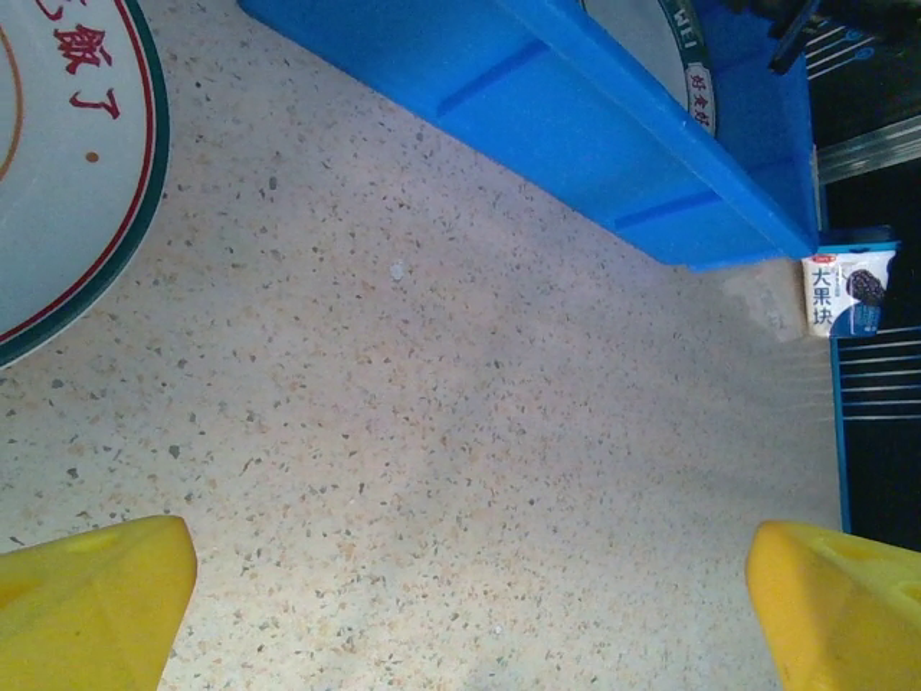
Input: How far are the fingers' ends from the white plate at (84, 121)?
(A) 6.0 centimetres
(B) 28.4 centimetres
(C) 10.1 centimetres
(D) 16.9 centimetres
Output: (D)
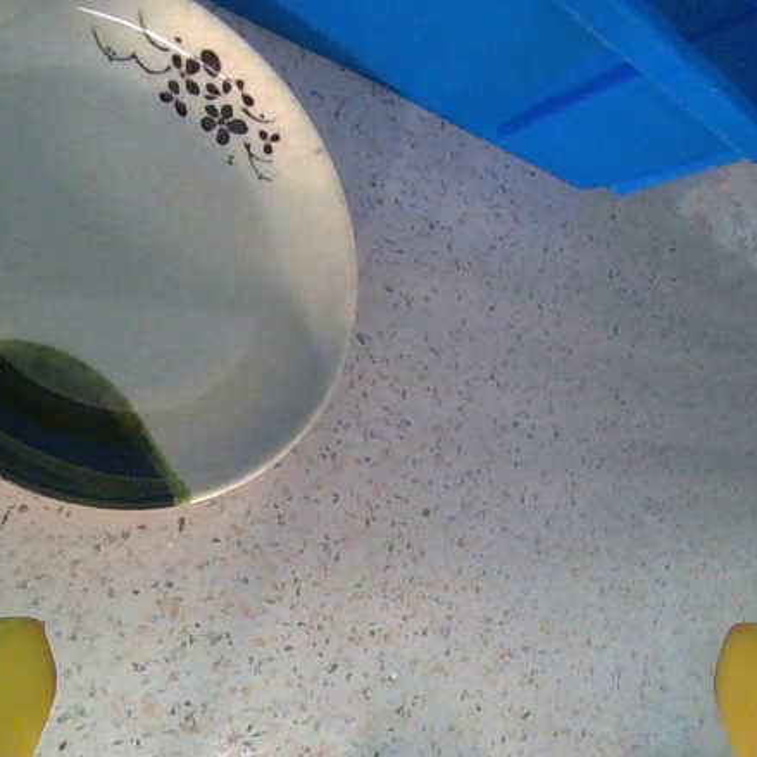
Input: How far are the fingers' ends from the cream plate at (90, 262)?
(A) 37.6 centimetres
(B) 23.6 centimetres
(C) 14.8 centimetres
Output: (C)
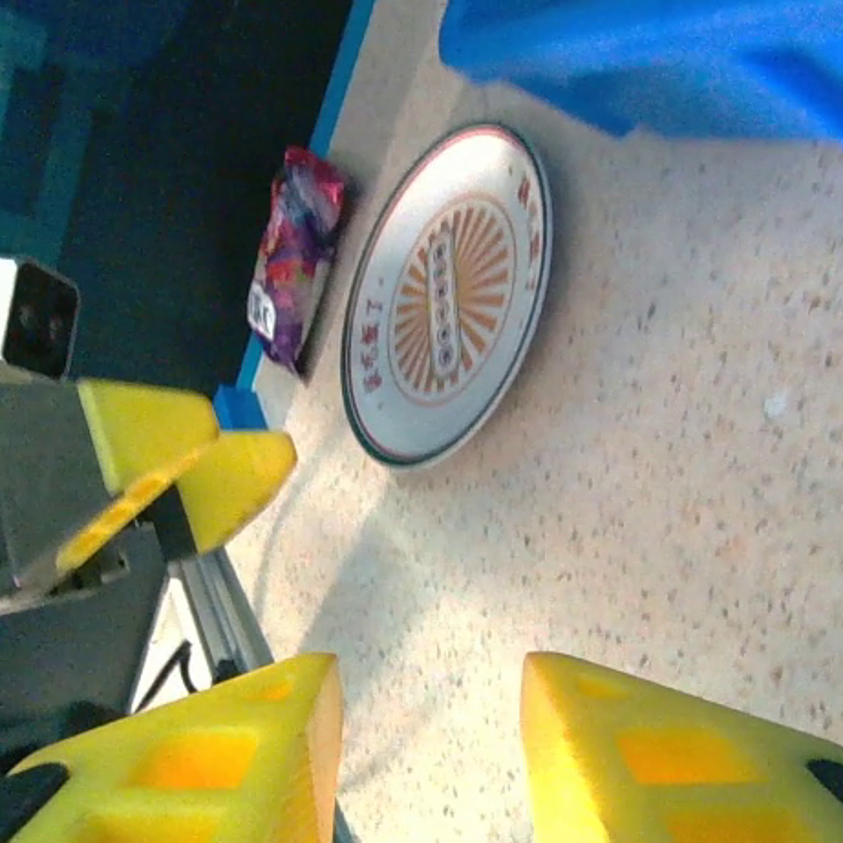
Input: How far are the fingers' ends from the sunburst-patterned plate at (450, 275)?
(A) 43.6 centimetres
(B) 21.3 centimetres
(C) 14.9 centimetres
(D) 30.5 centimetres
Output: (D)
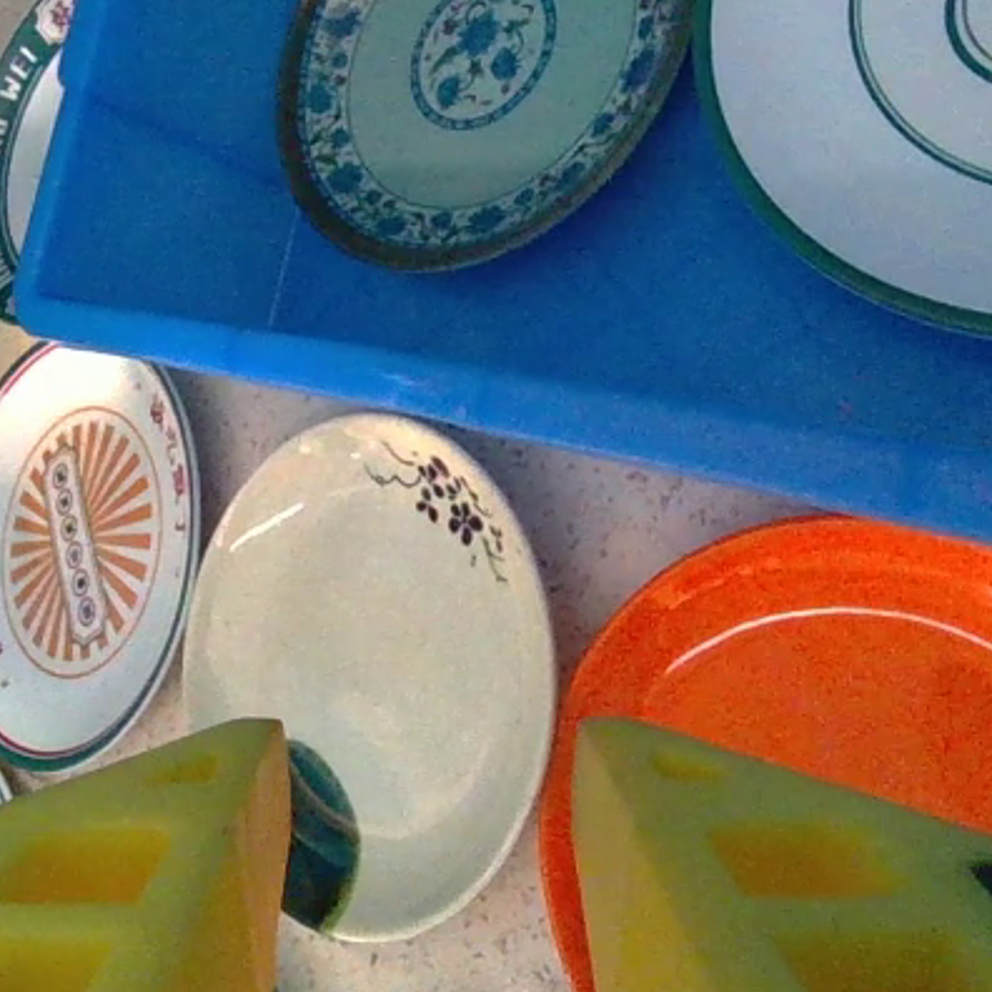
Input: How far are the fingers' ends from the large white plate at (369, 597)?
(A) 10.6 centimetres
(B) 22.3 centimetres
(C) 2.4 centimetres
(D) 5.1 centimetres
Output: (B)
